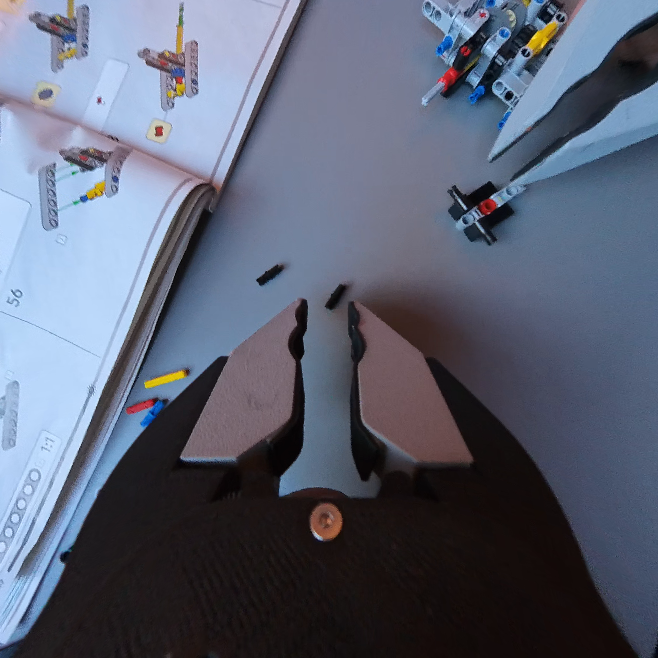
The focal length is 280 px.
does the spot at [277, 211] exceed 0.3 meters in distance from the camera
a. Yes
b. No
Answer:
b
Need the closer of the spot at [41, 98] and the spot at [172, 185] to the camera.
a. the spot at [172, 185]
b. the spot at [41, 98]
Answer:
a
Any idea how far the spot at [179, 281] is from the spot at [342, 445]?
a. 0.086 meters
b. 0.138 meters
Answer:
b
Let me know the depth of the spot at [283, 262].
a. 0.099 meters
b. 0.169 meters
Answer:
b
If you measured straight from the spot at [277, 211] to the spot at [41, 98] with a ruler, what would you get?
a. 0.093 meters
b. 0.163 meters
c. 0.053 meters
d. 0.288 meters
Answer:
b
